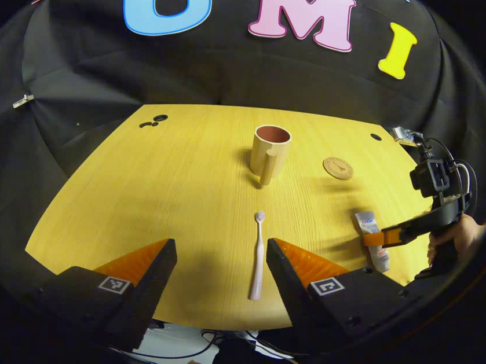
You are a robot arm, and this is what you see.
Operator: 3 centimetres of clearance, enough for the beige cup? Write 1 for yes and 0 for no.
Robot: 0
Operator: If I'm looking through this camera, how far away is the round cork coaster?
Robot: 42.5 centimetres.
